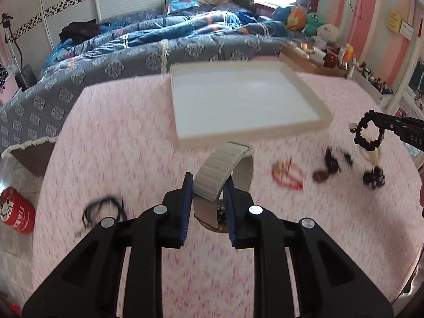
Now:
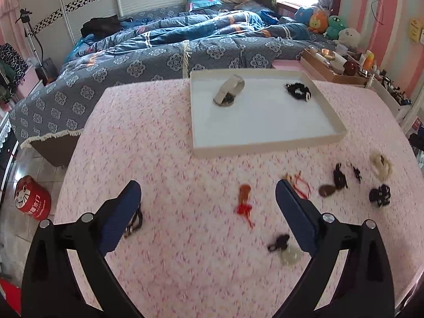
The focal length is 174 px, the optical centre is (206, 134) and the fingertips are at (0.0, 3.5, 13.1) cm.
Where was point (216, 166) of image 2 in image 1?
[202, 156]
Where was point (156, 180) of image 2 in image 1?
[139, 175]
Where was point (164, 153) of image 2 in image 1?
[146, 147]
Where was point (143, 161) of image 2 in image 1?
[124, 157]
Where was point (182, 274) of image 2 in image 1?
[176, 278]
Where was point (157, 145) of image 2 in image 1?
[138, 139]
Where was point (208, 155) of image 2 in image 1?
[193, 145]
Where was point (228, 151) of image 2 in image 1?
[214, 140]
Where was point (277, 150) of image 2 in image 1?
[264, 138]
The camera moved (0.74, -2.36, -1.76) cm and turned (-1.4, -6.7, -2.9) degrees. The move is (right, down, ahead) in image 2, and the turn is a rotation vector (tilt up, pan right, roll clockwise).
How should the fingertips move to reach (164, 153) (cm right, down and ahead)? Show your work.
Same point in image 1: (146, 147)
Lens distortion: small
Corrected for the turn = (146, 147) rotated by (1.4, 6.7, 2.9) degrees = (168, 140)
Disparity in y = 140 - 153 = -13 px
Pixels from centre = 140 - 134 = 6 px
Depth = (focal length * move down - pixels from centre * move ahead) / disparity = (174 * (-2.36) - 6 * (-1.76)) / (-13) = (-410.64 - (-10.56)) / (-13) = -400.08 / (-13) = 30.8 cm
Right of the camera ~ -7.6 cm
Down from the camera ~ 3.3 cm
From the fingertips = (right, down, depth) - fingertips = (-7.6, 3.3, 30.8) - (0.0, 3.5, 13.1) = (-7.6, -0.2, 17.7) cm
Between the fingers? no
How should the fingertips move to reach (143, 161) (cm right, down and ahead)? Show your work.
Same point in image 1: (124, 157)
Lens distortion: small
Corrected for the turn = (124, 157) rotated by (1.4, 6.7, 2.9) degrees = (147, 148)
Disparity in y = 148 - 161 = -13 px
Pixels from centre = 148 - 134 = 14 px
Depth = (focal length * move down - pixels from centre * move ahead) / disparity = (174 * (-2.36) - 14 * (-1.76)) / (-13) = (-410.64 - (-24.64)) / (-13) = -386 / (-13) = 29.7 cm
Right of the camera ~ -11.5 cm
Down from the camera ~ 4.8 cm
From the fingertips = (right, down, depth) - fingertips = (-11.5, 4.8, 29.7) - (0.0, 3.5, 13.1) = (-11.5, 1.3, 16.6) cm
Between the fingers? no
